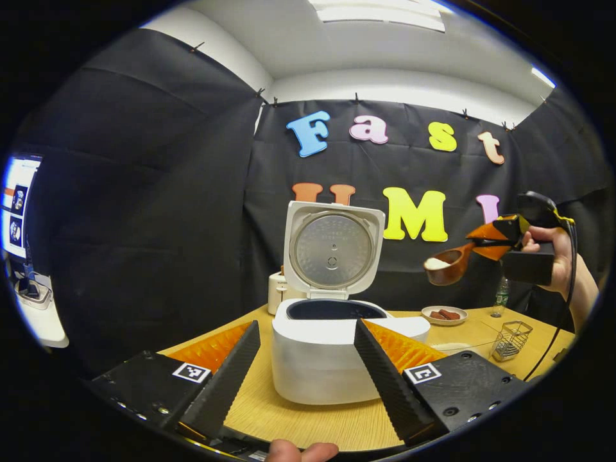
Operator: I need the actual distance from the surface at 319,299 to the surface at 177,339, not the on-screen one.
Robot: 720 millimeters.
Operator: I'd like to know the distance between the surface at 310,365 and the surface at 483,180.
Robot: 1248 millimeters.
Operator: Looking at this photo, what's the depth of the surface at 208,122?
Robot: 750 millimeters.
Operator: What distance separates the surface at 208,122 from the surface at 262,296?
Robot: 1008 millimeters.
